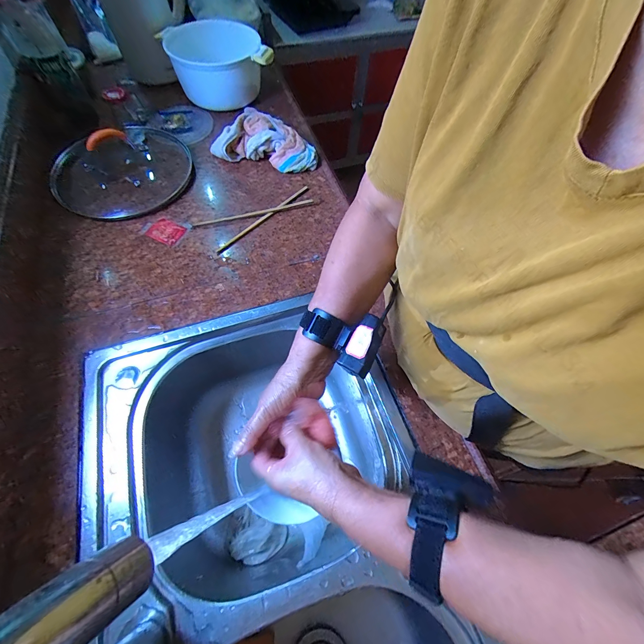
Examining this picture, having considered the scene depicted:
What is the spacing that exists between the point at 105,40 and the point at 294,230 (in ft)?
2.821

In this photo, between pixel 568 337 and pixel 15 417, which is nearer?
pixel 568 337

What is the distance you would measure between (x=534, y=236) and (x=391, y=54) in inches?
67.13

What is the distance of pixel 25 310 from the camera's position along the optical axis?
44.9 centimetres

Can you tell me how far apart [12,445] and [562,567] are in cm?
57.2

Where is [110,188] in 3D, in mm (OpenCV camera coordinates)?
(-431, -273, 616)

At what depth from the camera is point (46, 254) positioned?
0.510 m

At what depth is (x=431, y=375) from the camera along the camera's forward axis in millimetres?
321

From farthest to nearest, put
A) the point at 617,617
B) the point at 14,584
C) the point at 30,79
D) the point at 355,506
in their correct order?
the point at 30,79
the point at 14,584
the point at 355,506
the point at 617,617

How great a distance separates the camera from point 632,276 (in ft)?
0.434

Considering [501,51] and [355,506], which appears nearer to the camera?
[501,51]

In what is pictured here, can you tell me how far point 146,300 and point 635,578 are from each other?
594 millimetres

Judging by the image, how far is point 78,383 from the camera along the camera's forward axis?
43.1 centimetres

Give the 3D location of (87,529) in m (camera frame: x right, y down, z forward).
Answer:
(-0.272, 0.241, 0.351)

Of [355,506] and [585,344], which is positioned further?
[355,506]

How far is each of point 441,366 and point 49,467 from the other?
1.651ft

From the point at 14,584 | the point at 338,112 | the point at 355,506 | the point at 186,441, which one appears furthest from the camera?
the point at 338,112

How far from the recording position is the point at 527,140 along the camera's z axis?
0.545 feet

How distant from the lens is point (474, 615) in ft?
0.623

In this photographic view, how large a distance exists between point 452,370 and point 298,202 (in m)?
0.450

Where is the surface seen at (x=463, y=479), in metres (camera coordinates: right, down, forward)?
(0.129, 0.142, 0.274)

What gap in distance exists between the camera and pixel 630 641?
0.148 meters

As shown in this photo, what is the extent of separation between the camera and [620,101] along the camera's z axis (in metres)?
0.134
